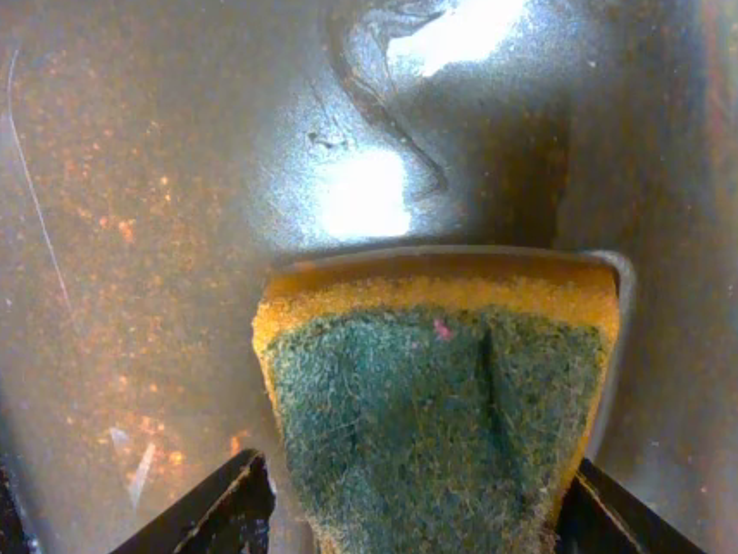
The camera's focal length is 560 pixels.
how far away is the yellow-and-green sponge near (437, 365) from the camera in this shot
2.9 inches
Along the viewing direction, how far away is the surface at (719, 280)?
3.4 inches
From this vantage point, how far off is the surface at (699, 544)?
3.8 inches
Distance of the yellow-and-green sponge near (437, 365) relative to the surface at (123, 92)?
2.7 inches
From where this photo was taken, how far away is the surface at (485, 94)?
3.4 inches
whats closer to the camera the surface at (406, 401) or the surface at (57, 228)
the surface at (406, 401)
What's the z-distance of the surface at (461, 38) from the camera?
3.3 inches
Depth reading at the surface at (123, 92)?
3.7 inches
